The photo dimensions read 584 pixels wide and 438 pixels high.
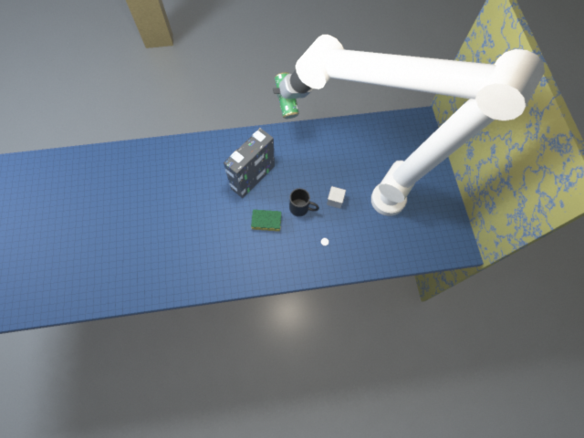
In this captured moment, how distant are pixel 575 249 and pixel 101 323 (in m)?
2.401

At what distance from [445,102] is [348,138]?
0.373m

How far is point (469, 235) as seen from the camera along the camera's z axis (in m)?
1.379

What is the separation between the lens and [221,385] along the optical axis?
180.7 centimetres

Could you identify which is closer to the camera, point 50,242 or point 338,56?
point 338,56

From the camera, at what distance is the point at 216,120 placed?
232.7 centimetres

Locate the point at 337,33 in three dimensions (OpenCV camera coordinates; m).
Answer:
(0.292, -1.202, 2.590)

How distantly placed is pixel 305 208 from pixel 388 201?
28.2cm

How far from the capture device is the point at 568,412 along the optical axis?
5.873ft

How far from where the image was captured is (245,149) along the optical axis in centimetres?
127.0

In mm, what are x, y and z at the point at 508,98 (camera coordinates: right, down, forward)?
(406, -227, 750)

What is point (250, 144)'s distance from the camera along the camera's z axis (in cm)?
127.6

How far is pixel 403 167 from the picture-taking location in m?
1.171

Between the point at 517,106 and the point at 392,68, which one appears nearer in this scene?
the point at 517,106

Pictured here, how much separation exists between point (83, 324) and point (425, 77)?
1.830 m

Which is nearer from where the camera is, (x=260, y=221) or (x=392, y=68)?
(x=392, y=68)

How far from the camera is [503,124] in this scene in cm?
114.3
